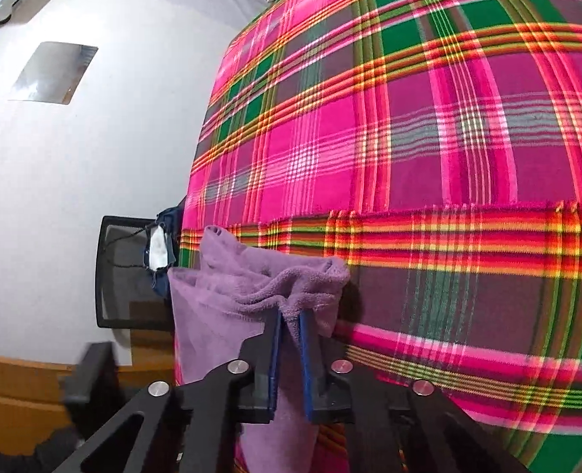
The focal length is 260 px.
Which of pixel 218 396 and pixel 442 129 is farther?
pixel 442 129

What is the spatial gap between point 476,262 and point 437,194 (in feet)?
0.132

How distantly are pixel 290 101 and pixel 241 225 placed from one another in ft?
0.441

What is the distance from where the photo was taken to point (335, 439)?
140mm

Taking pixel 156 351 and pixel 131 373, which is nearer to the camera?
pixel 131 373

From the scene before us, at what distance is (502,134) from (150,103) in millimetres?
1322

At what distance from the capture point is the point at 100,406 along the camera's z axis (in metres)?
0.109

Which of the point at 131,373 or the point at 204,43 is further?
the point at 204,43

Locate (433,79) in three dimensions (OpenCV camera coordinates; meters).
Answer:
(0.086, -0.096, 0.119)

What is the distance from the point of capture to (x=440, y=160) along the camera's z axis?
0.383 feet

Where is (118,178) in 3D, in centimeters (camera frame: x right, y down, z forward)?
(-71.9, -25.0, 89.8)

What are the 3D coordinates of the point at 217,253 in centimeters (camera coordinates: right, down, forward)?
(-6.5, 1.5, 22.4)

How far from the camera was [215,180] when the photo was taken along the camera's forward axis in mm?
333

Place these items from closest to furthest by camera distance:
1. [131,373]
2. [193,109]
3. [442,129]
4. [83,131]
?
[442,129] < [131,373] < [83,131] < [193,109]

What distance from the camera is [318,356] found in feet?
0.265

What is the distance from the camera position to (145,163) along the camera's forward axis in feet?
3.195

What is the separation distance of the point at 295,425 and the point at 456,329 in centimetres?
10.1

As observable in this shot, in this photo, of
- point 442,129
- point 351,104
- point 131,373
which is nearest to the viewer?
point 442,129

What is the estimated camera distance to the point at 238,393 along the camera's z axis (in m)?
0.066

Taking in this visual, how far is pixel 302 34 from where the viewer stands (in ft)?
0.759

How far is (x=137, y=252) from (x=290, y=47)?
0.864m

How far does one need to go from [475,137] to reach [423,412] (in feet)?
0.409

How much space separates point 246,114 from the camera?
29.8 centimetres
